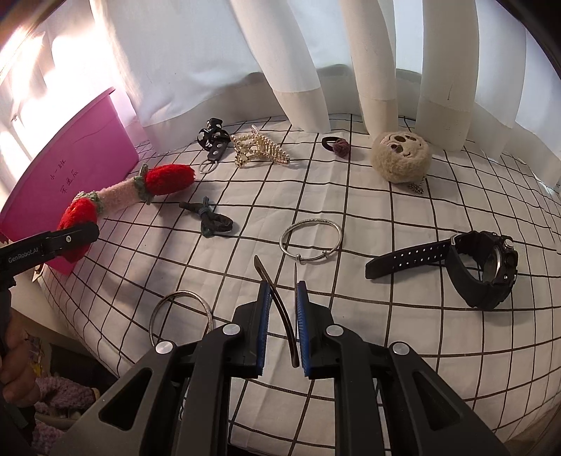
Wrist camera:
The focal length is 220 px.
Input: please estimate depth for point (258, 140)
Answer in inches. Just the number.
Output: 9.7
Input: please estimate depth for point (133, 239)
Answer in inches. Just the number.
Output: 9.5
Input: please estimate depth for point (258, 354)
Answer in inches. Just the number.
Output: 2.7
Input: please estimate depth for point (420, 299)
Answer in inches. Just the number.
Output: 5.5
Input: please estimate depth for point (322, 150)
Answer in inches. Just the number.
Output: 9.9
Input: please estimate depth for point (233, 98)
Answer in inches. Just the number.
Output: 12.4
